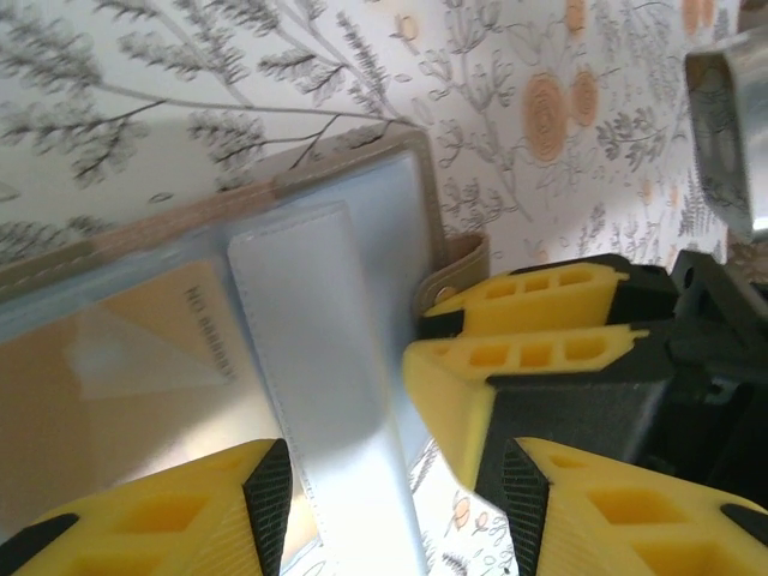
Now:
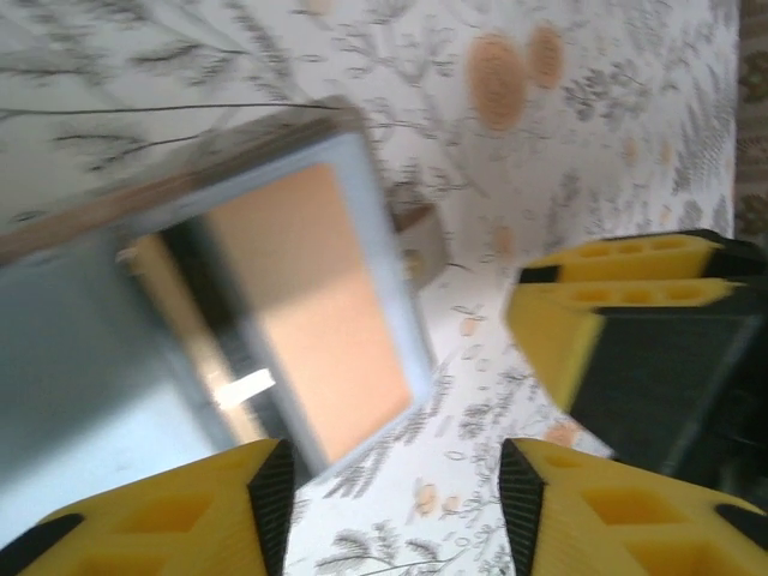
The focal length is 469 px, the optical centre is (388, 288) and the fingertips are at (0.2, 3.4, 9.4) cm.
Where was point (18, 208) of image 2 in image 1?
[157, 189]
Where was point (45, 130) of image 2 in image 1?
[186, 119]
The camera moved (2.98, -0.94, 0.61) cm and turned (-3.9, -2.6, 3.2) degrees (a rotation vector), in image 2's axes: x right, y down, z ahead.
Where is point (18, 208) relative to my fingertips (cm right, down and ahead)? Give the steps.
In image 1: (157, 189)
Lens distortion: small
With the camera's turn undone = (157, 189) rotated by (3.9, 2.6, -3.2) degrees = (174, 170)
Disparity in x = 174 - 18 = 156 px
Pixels from centre = 174 - 388 = -214 px
Depth = (focal length * move right - pixels from centre * move ahead) / disparity = (469 * 2.98 - (-214) * 0.61) / 156 = (1397.62 - (-130.54)) / 156 = 1528.16 / 156 = 9.8 cm
Right of the camera = (x - centre x) * depth / focal length = (18 - 388) * 9.8 / 469 = -7.7 cm
Down from the camera = (y - centre y) * depth / focal length = (208 - 288) * 9.8 / 469 = -1.7 cm
From the fingertips = (right, down, depth) - fingertips = (-7.7, -1.7, 9.8) - (0.2, 3.4, 9.4) = (-7.9, -5.1, 0.4) cm
If I closed now, would that point be between the fingertips? no
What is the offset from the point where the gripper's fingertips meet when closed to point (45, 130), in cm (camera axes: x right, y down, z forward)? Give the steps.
In image 1: (186, 119)
Lens distortion: small
With the camera's turn undone = (186, 119) rotated by (3.9, 2.6, -3.2) degrees = (196, 97)
Disparity in x = 196 - 45 = 151 px
Pixels from centre = 196 - 388 = -192 px
Depth = (focal length * move right - pixels from centre * move ahead) / disparity = (469 * 2.98 - (-192) * 0.61) / 151 = (1397.62 - (-117.12)) / 151 = 1514.74 / 151 = 10.0 cm
Right of the camera = (x - centre x) * depth / focal length = (45 - 388) * 10.0 / 469 = -7.3 cm
Down from the camera = (y - centre y) * depth / focal length = (130 - 288) * 10.0 / 469 = -3.4 cm
From the fingertips = (right, down, depth) - fingertips = (-7.3, -3.4, 10.0) - (0.2, 3.4, 9.4) = (-7.5, -6.8, 0.6) cm
If I closed now, would that point be between the fingertips? no
